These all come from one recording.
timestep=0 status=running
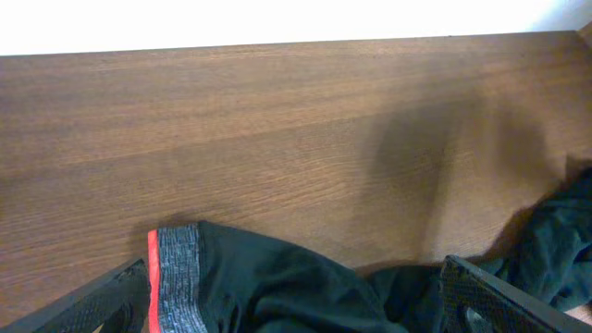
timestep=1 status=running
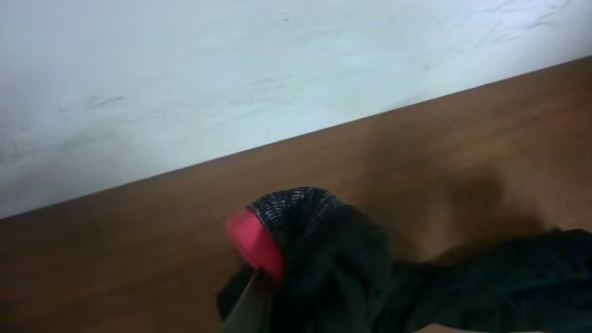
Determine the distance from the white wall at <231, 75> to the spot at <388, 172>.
28.9cm

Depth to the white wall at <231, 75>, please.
36.1cm

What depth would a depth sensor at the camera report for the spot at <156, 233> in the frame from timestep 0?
27.1cm

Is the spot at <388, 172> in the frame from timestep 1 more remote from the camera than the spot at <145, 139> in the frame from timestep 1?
yes

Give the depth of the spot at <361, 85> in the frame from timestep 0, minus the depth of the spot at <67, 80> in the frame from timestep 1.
16.3cm

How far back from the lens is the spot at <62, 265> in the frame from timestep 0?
26.2cm

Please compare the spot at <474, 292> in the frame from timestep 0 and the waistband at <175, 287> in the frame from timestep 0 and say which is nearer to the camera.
the spot at <474, 292> in the frame from timestep 0

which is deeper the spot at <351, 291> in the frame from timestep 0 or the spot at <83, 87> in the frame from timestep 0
the spot at <83, 87> in the frame from timestep 0

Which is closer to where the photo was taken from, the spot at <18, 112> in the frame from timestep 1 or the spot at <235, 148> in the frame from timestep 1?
the spot at <18, 112> in the frame from timestep 1

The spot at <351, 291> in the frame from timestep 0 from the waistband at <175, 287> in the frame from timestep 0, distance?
15.8cm

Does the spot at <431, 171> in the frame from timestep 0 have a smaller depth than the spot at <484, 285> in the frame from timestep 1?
no

